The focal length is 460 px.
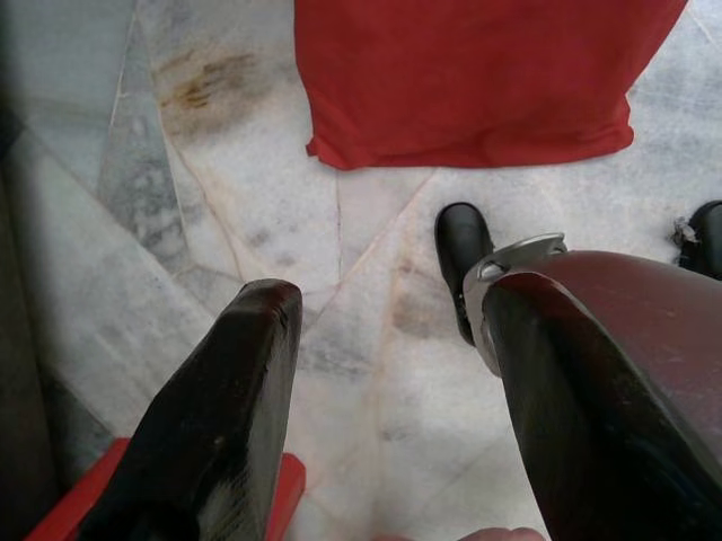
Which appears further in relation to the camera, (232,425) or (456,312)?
(456,312)

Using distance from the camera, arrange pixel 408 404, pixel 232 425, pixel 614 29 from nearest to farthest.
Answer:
1. pixel 232 425
2. pixel 614 29
3. pixel 408 404

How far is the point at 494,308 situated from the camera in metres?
0.103

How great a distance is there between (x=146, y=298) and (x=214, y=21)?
40.9 centimetres

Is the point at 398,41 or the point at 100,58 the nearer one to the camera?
the point at 398,41

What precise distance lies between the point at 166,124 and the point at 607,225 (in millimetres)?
609

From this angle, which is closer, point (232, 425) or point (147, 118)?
point (232, 425)

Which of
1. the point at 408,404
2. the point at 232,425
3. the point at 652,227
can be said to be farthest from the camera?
the point at 408,404

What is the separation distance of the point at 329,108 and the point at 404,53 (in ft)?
0.401

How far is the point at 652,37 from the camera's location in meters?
0.405

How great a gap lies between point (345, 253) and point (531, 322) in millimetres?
561

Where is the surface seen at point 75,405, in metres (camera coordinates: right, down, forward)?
(-0.478, 0.233, 0.761)

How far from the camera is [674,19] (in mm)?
402

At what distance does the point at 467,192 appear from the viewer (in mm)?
605

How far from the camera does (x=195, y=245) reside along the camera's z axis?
0.668 m

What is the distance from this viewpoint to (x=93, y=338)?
731 millimetres

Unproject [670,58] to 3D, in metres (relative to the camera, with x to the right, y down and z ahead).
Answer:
(0.374, -0.251, 0.549)

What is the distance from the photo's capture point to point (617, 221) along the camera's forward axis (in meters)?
0.583

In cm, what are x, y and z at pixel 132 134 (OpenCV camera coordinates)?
(-32.4, -18.6, 64.8)

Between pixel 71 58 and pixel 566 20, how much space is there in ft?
2.096

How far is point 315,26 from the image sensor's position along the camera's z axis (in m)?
0.404

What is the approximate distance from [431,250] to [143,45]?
18.92 inches

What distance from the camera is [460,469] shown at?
0.670 meters
